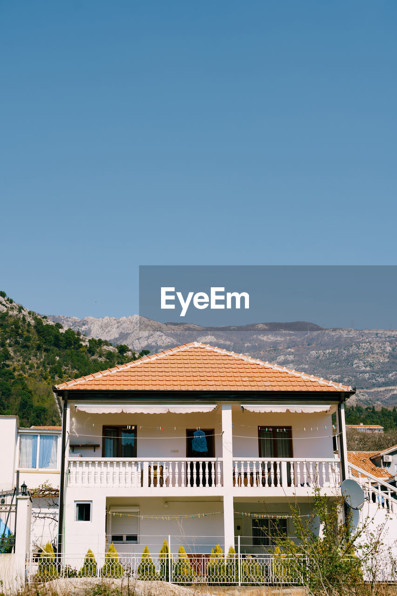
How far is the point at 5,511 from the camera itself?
16.2m

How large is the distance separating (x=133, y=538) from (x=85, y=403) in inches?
189

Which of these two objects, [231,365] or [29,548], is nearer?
[29,548]

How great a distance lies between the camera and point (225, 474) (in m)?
21.3

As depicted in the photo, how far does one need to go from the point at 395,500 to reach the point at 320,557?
7978 mm

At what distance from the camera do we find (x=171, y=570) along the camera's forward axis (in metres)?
18.7

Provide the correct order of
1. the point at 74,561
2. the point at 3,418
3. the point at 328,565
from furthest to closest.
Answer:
the point at 3,418 → the point at 74,561 → the point at 328,565

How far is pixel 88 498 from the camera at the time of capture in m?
20.8

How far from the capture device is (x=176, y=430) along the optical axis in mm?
23219

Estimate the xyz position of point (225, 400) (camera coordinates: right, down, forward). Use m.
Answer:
(0.87, 3.36, 21.84)

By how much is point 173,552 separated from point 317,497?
7974 millimetres

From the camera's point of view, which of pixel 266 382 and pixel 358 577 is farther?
pixel 266 382

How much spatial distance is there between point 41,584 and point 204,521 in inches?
312

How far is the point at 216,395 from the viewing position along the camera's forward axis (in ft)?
71.6

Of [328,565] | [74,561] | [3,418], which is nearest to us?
[328,565]

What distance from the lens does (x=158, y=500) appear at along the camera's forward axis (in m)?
22.3

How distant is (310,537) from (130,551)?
24.3 ft

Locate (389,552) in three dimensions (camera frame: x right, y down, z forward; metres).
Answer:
(5.40, 7.19, 18.89)

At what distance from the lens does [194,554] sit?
20.3 m

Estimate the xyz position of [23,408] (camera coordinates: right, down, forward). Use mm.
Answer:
(-19106, 12049, 73125)

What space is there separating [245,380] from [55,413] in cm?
5785

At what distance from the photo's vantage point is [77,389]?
2153 cm
